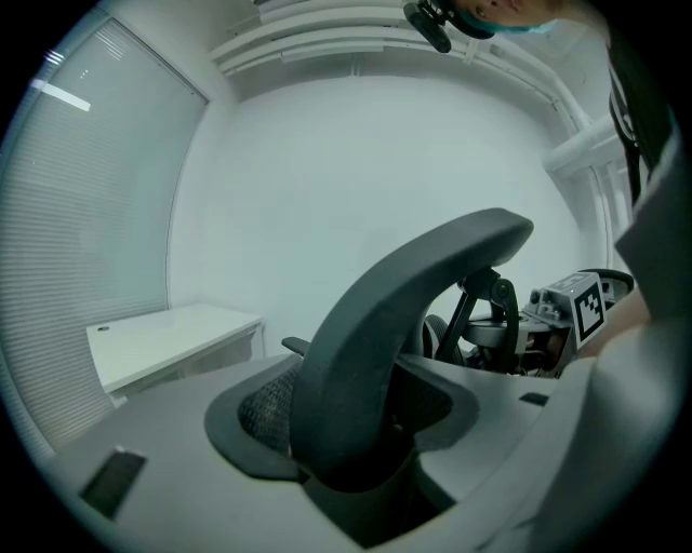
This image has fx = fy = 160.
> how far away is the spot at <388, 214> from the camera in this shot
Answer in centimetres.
I'd estimate 82 cm.
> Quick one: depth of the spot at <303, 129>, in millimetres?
866 mm, roughly.
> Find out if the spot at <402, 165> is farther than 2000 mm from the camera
no
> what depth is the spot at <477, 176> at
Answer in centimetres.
Maybe 74 cm.
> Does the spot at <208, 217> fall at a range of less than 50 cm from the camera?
no
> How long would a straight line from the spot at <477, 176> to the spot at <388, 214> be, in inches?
Looks like 25 in.
